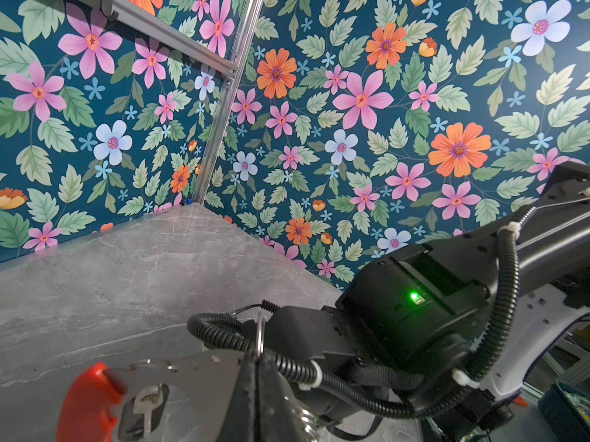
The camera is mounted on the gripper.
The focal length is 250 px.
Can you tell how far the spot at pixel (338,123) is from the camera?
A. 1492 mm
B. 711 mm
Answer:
B
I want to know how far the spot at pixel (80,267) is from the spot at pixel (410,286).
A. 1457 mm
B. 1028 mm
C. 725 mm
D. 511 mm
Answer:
D
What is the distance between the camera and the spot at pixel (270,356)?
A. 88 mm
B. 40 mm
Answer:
A
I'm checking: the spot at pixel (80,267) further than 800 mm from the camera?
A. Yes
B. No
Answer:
B
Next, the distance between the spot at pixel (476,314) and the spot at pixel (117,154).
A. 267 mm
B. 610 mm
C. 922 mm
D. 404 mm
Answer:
B
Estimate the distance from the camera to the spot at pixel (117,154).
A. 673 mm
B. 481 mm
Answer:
B
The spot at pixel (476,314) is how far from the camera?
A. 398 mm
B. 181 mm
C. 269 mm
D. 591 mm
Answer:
B
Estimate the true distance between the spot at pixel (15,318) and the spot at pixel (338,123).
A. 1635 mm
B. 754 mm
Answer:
B
